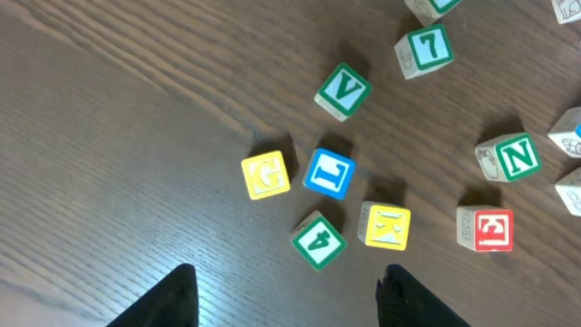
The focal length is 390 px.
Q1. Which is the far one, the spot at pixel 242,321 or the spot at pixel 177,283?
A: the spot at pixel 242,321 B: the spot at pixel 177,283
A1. A

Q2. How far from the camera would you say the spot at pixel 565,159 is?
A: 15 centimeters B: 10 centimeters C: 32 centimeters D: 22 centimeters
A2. C

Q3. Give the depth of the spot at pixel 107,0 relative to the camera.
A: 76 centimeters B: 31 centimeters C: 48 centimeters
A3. B

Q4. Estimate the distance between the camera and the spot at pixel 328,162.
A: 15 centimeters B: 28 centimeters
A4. B

